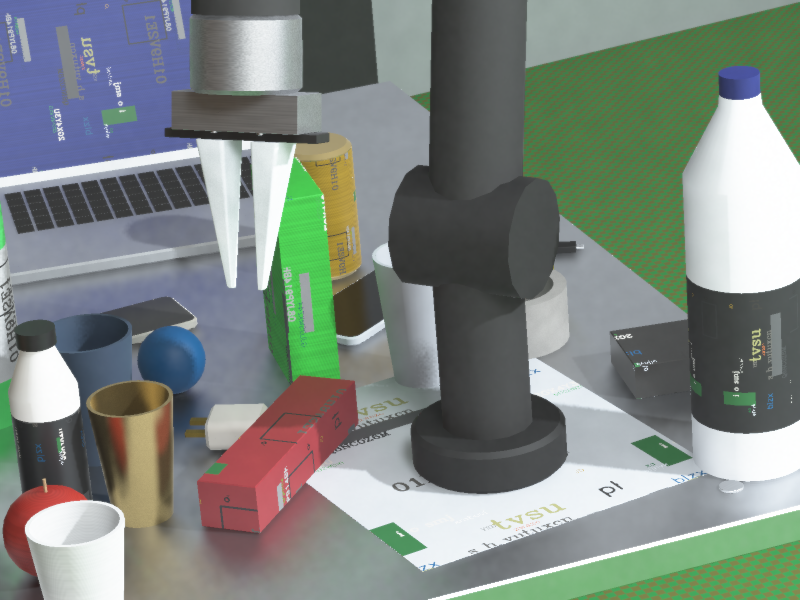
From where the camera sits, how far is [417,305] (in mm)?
2340

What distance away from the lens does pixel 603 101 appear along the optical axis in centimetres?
516.4

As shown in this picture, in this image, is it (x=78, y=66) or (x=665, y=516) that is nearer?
(x=665, y=516)

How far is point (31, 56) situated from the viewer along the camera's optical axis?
2875 millimetres

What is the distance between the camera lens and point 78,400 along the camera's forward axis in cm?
216.0

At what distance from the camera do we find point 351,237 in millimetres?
2597

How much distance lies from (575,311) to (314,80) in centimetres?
234.4

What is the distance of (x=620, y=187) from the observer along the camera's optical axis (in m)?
4.768

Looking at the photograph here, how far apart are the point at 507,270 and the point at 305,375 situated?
1.067 ft

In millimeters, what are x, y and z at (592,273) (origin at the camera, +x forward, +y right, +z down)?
(2574, 172, -24)

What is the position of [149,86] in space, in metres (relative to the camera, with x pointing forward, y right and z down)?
(2.893, -0.252, -0.214)

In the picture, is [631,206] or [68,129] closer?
[68,129]

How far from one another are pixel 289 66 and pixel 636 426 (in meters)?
0.576

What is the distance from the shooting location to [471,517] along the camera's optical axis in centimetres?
215.9

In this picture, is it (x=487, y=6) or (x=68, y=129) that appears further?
(x=68, y=129)

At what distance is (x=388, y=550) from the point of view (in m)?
2.121

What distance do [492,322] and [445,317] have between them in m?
0.037
